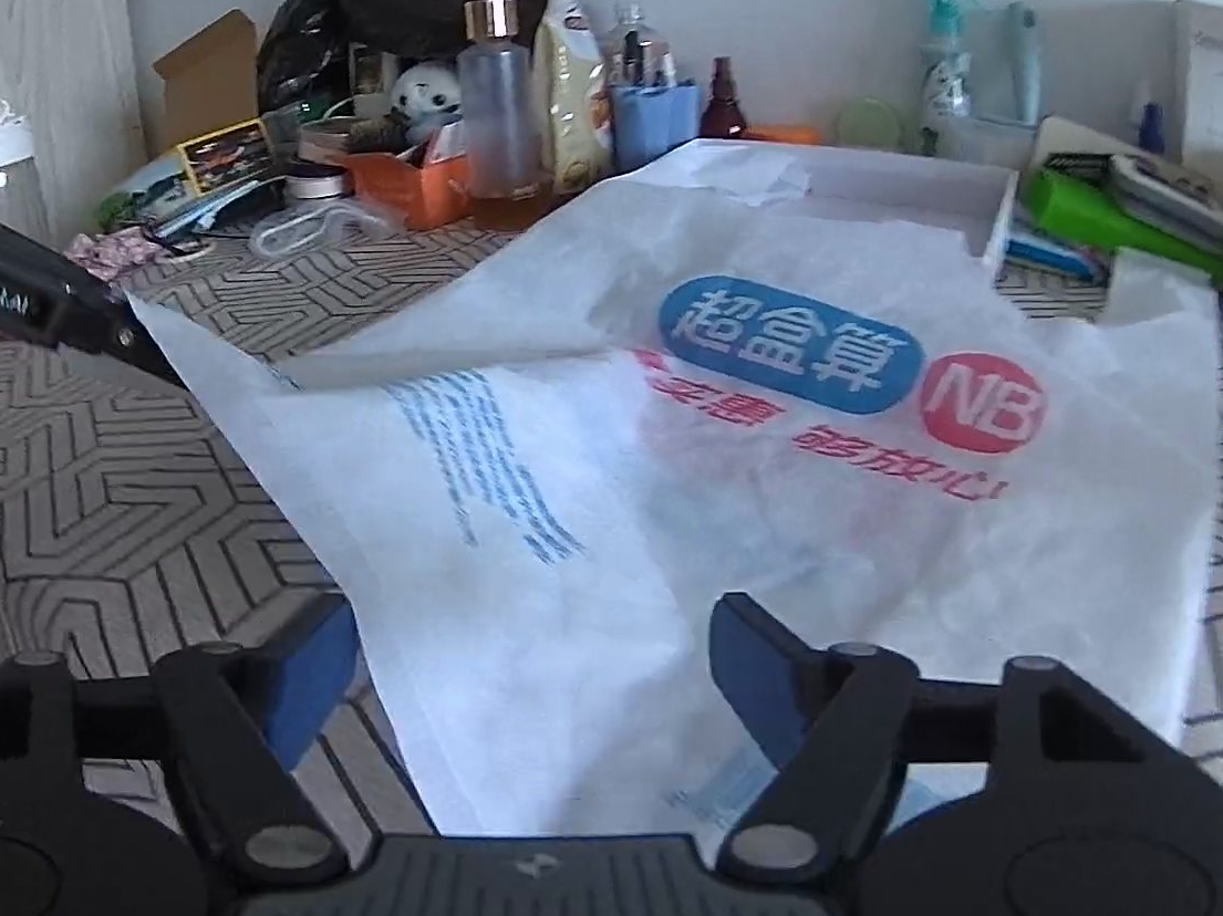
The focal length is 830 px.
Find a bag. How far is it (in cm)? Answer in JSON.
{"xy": [703, 385], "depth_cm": 35.8}
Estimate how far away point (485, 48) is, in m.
0.595
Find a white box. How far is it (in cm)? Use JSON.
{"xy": [1213, 141], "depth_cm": 44.5}
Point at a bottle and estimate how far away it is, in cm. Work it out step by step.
Location: (506, 136)
Endpoints: (462, 118), (536, 110)
Size in the image = sqrt((536 - 462)^2 + (118 - 110)^2) = 74 px
Physical size: about 5.9 cm
Depth = focal length * physical size / size in the image = 830 * 5.9 / 74 = 66.2 cm
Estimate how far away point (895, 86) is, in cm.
63.5
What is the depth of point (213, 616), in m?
0.259
